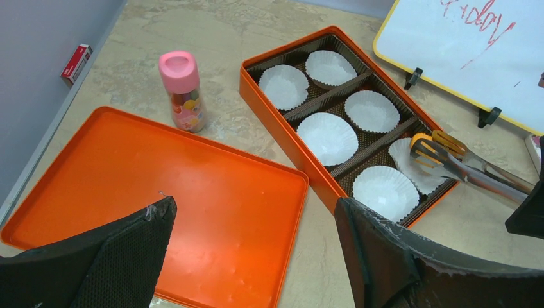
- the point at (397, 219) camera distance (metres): 0.37
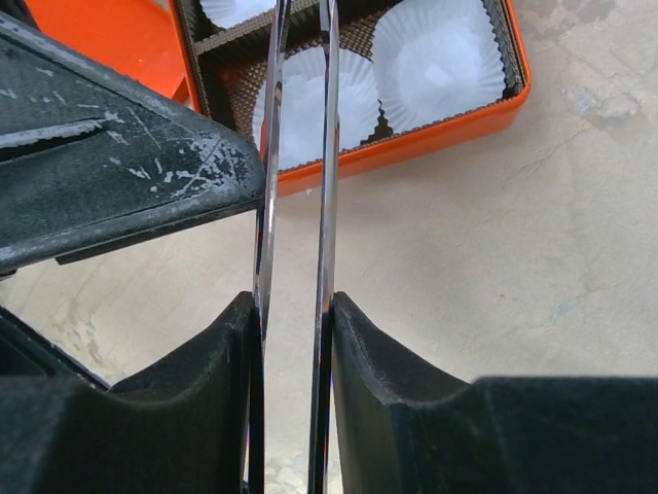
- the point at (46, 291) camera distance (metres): 0.39
